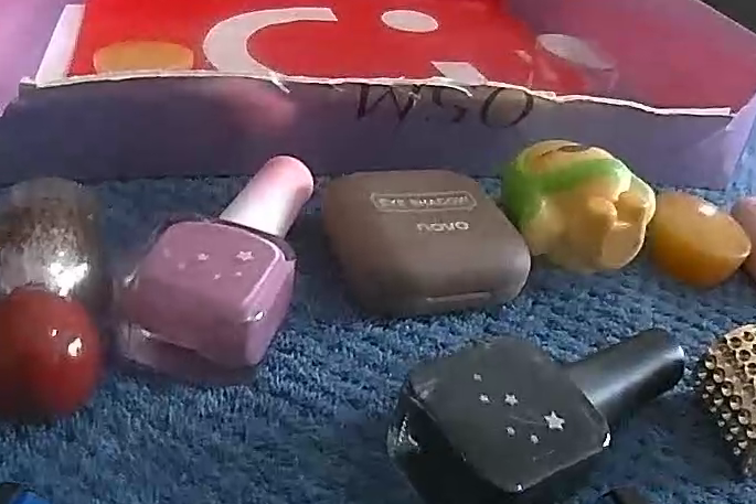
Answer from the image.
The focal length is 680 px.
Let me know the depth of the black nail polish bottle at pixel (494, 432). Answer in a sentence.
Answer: From the viewpoint of this photo, the black nail polish bottle at pixel (494, 432) is 11.8 centimetres away.
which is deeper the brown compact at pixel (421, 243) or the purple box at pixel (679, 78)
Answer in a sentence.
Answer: Ranking the brown compact at pixel (421, 243) and the purple box at pixel (679, 78) by depth, the farther comes out as the purple box.
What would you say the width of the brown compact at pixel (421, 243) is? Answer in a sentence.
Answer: A gripper closing on the brown compact at pixel (421, 243) needs an opening of about 5.1 centimetres.
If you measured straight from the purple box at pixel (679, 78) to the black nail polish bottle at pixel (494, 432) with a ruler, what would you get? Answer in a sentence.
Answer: The black nail polish bottle at pixel (494, 432) lies at a distance from the purple box at pixel (679, 78) of about 24.3 centimetres.
